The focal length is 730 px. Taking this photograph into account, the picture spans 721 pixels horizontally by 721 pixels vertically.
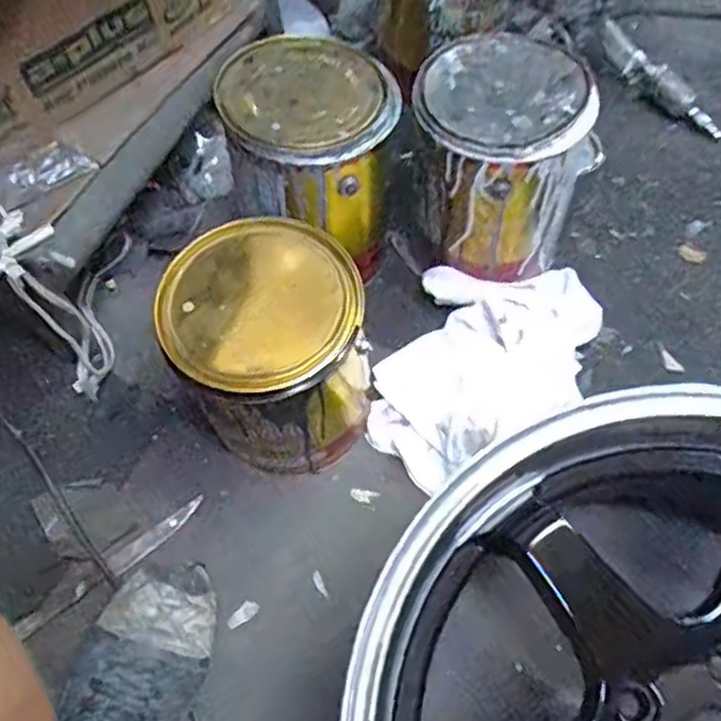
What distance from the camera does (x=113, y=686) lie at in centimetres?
57.5

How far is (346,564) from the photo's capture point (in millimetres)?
689

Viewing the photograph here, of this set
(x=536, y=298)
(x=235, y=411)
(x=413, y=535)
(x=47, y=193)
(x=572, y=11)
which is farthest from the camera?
(x=572, y=11)

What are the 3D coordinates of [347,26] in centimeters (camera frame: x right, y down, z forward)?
(-1.8, -46.9, 102.7)

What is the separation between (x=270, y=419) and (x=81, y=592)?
0.263m

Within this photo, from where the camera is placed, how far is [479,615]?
0.634 metres

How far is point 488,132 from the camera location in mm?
640

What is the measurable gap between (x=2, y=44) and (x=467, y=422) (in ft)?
1.816

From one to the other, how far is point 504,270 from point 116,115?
42.3cm

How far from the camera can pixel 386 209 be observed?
0.751m

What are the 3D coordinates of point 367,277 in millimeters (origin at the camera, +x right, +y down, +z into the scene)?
(8, -91, 799)

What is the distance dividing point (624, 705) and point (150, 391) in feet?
1.725

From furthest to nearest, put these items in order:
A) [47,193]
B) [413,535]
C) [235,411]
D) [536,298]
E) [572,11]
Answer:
[572,11] > [536,298] > [47,193] > [235,411] > [413,535]

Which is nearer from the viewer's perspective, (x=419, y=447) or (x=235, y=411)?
(x=235, y=411)

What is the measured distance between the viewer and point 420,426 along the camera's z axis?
726 mm

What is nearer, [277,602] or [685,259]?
[277,602]

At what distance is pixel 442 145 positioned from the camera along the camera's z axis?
631 mm

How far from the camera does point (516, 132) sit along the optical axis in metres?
0.630

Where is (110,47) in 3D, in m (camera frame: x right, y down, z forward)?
(-0.245, -0.307, 0.716)

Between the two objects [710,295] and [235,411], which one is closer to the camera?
[235,411]

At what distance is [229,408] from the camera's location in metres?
0.572

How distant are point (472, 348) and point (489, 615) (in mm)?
255

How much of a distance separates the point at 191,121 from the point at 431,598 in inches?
21.97
